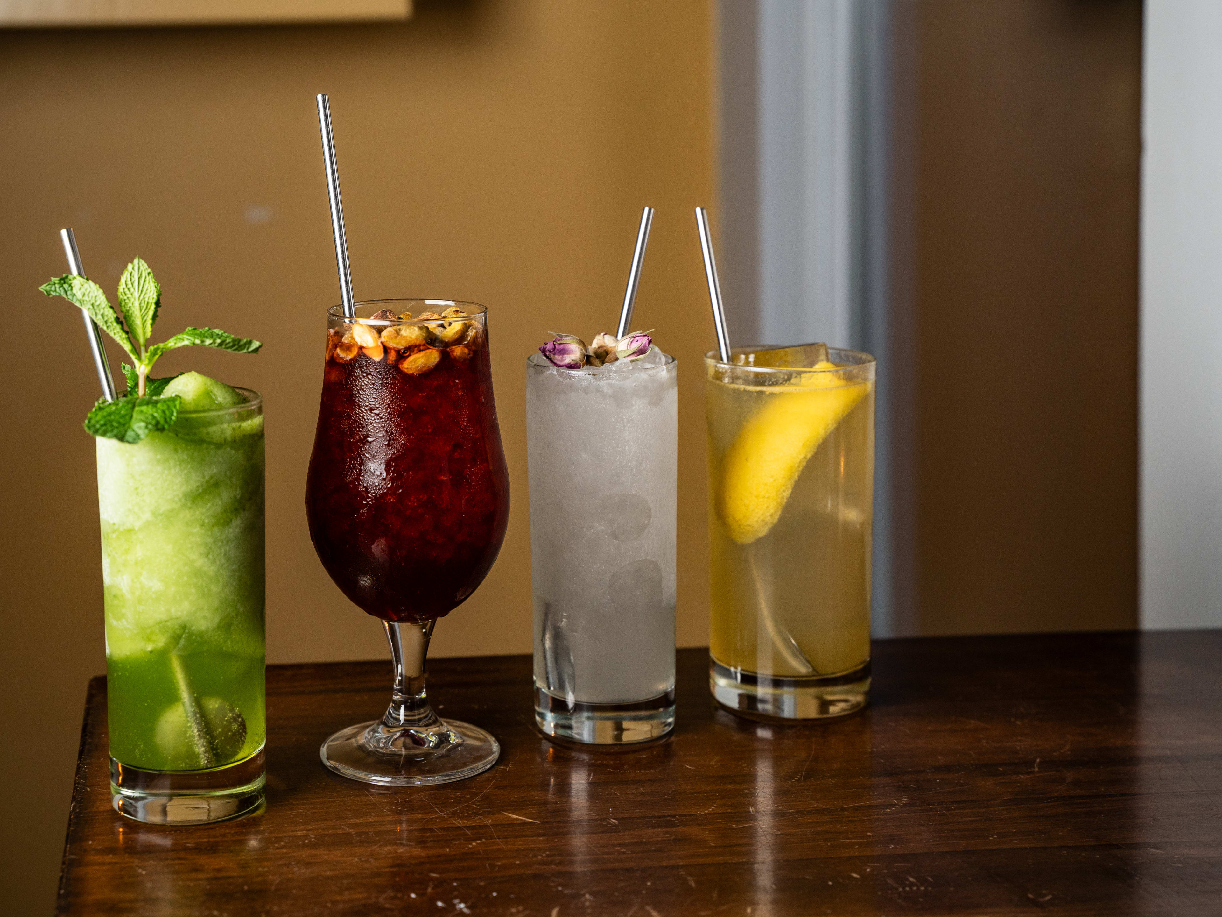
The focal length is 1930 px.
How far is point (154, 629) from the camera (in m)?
0.690
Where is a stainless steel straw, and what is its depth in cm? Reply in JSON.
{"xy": [336, 206], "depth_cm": 74.0}
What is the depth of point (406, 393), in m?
0.715
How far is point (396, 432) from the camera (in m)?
0.715
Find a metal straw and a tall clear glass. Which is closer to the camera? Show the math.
Metal straw: pixel (761, 599), depth ≈ 79.1 cm
Tall clear glass: pixel (408, 512), depth ≈ 71.9 cm
Comparison: 71.9 < 79.1
Closer: tall clear glass
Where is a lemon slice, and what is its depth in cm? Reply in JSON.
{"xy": [781, 449], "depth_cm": 77.6}
